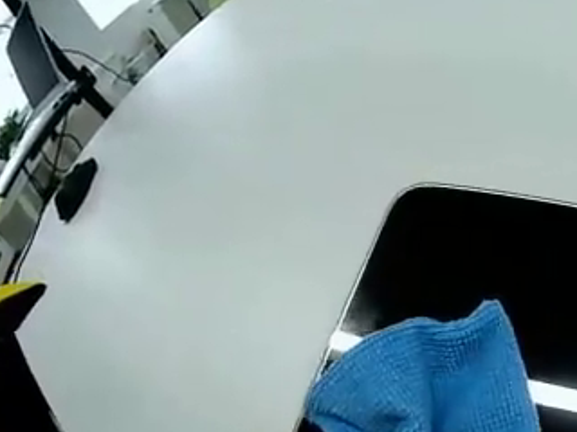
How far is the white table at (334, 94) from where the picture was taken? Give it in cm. Approximately 28.6 centimeters
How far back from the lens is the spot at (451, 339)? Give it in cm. Approximately 10.3 centimeters
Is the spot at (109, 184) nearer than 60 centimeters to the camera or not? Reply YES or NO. YES
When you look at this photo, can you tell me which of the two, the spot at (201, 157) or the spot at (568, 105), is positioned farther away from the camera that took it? The spot at (201, 157)
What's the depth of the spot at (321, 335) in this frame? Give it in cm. Approximately 16.9 centimeters
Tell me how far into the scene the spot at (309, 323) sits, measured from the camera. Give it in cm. Approximately 17.6 centimeters
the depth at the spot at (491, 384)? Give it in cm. Approximately 9.4 centimeters
